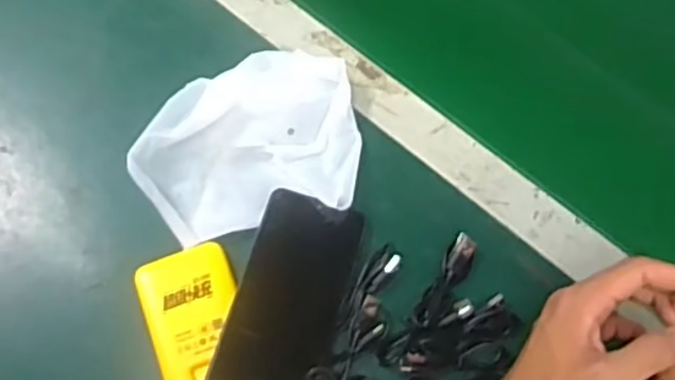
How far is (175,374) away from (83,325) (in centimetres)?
8.5

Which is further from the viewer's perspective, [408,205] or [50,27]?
[50,27]

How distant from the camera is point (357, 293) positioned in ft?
1.660

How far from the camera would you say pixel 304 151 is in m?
0.540

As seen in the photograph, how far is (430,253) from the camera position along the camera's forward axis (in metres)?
0.522

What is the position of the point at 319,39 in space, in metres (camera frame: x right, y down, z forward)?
(-0.016, -0.119, 0.581)

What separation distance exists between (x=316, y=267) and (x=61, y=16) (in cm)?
30.9

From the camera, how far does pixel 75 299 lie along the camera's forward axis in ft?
1.695

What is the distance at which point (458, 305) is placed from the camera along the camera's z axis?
0.502 m

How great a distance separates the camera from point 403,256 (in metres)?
0.524

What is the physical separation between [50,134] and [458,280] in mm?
337

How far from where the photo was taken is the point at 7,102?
22.36 inches

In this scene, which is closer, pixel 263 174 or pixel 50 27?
pixel 263 174

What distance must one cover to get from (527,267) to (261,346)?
0.650 ft

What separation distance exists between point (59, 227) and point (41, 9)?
197mm

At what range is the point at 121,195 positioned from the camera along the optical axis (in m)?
0.540

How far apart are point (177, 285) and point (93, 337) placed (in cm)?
7.6

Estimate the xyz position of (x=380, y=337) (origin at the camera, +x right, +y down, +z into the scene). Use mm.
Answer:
(30, 105, 501)

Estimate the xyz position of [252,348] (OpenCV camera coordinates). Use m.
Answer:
(-0.059, 0.110, 0.482)

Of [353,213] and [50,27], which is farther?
[50,27]

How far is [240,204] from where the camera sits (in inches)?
20.84
